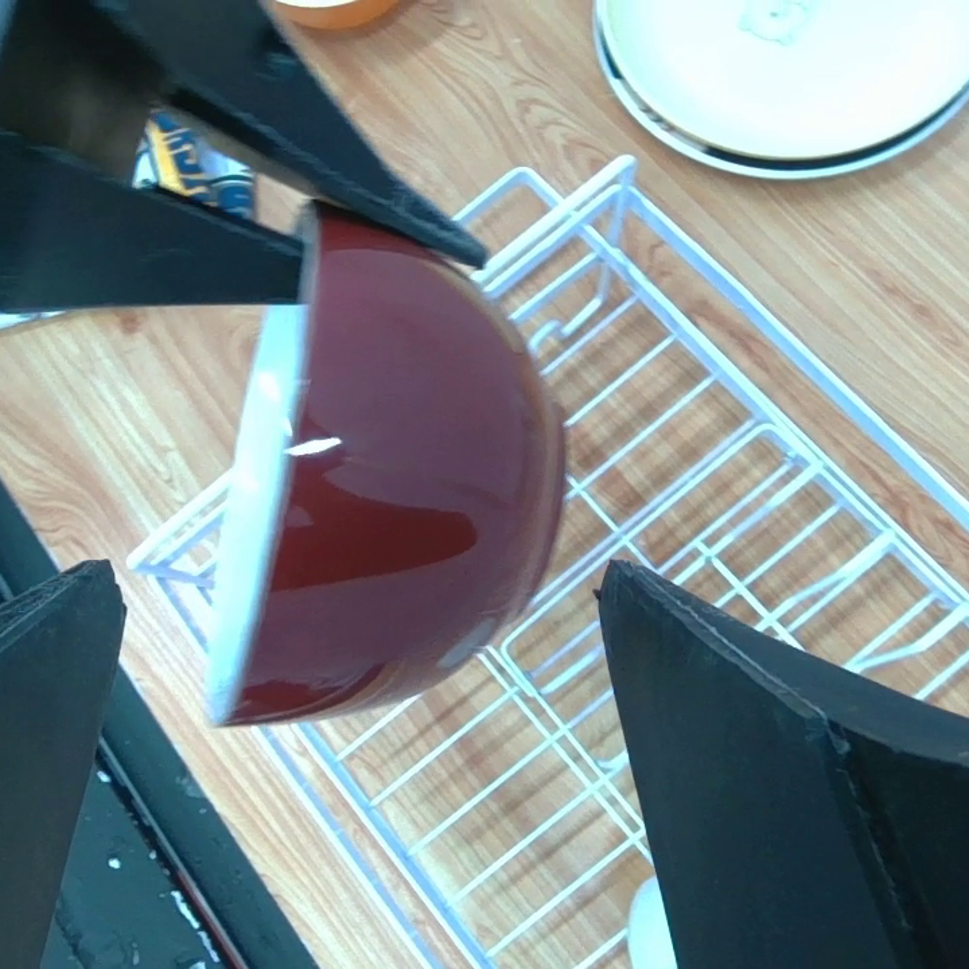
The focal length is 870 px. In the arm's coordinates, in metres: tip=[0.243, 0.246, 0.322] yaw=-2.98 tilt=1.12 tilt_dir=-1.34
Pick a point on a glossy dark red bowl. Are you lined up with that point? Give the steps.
Glossy dark red bowl: pixel (393, 509)
Spot straight below the gripper: (358, 581)
Gap right in the image: about 0.006 m
Gap up in the image: about 0.012 m
Image right, in the arm's axes = (cos(yaw), sin(yaw)) = (cos(-2.98), sin(-2.98)) = (-0.987, -0.161)
Image up, in the arm's axes = (-sin(yaw), cos(yaw)) = (0.161, -0.987)
Move = gap right * image right + gap up * image up = 0.006 * (-0.987, -0.161) + 0.012 * (0.161, -0.987) = (-0.004, -0.013) m
Goal = tip + move = (0.243, 0.246) + (-0.004, -0.013) = (0.239, 0.233) m
Length of the move = sqrt((-0.004)^2 + (-0.013)^2) = 0.014 m
Lined up (within 0.02 m)? 0.014 < 0.02, so yes
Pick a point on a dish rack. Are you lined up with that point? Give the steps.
Dish rack: pixel (489, 822)
Spot straight below the gripper: (358, 581)
Gap right in the image: about 0.017 m
Gap up in the image: about -0.083 m
Image right, in the arm's axes = (cos(yaw), sin(yaw)) = (cos(-2.98), sin(-2.98)) = (-0.987, -0.161)
Image up, in the arm's axes = (-sin(yaw), cos(yaw)) = (0.161, -0.987)
Move = gap right * image right + gap up * image up = 0.017 * (-0.987, -0.161) + (-0.083) * (0.161, -0.987) = (-0.030, 0.079) m
Goal = tip + move = (0.243, 0.246) + (-0.030, 0.079) = (0.213, 0.325) m
Length of the move = sqrt((-0.030)^2 + 0.079^2) = 0.085 m
Lined up (within 0.02 m)? 0.085 >= 0.02, so no
